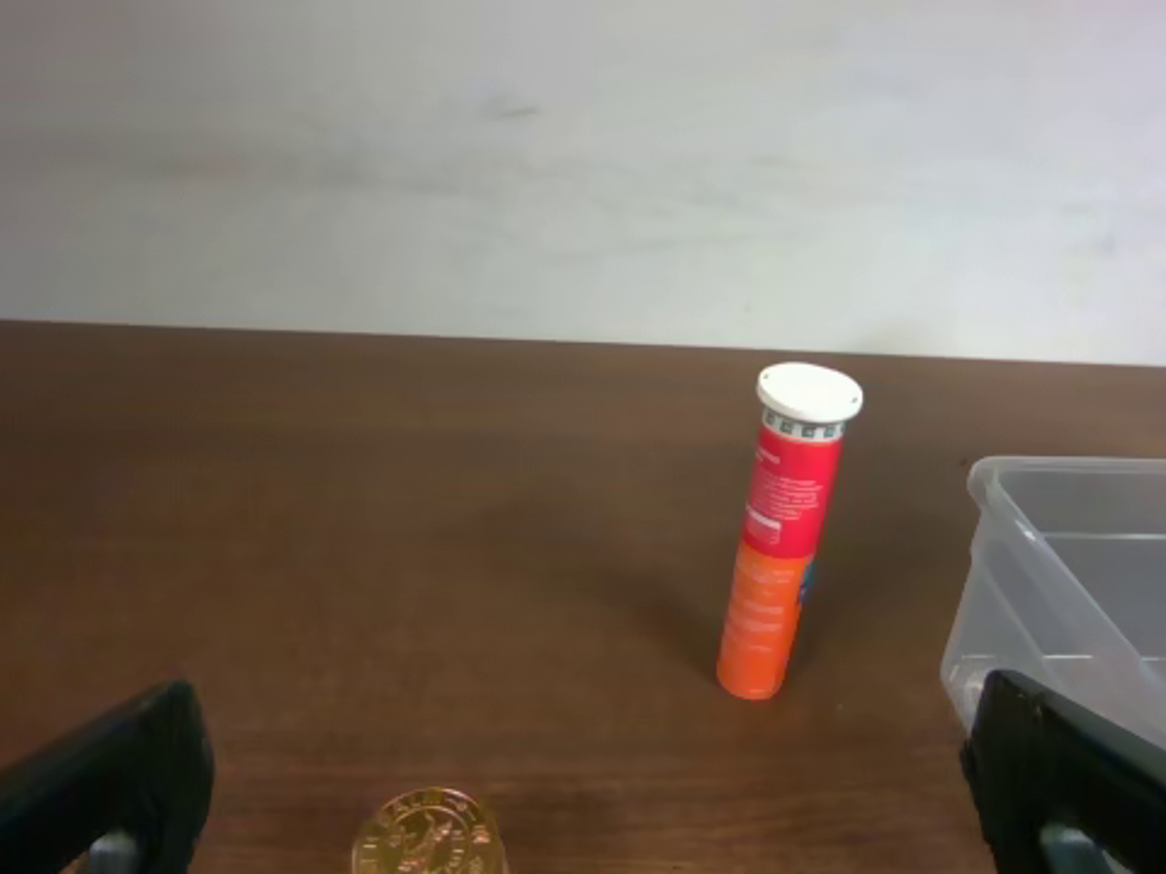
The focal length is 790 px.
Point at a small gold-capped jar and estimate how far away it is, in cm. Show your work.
Position in the image: (431, 836)
Edges: (360, 830), (496, 830)
Span in pixels = 496 − 360 = 136 px
Actual span ≈ 4.5 cm
Distance from the camera = focal length × actual span ÷ span in pixels = 790 × 4.5 ÷ 136 = 26.1 cm
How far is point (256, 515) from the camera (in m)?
0.41
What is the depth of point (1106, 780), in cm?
7.1
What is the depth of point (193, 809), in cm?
9.2
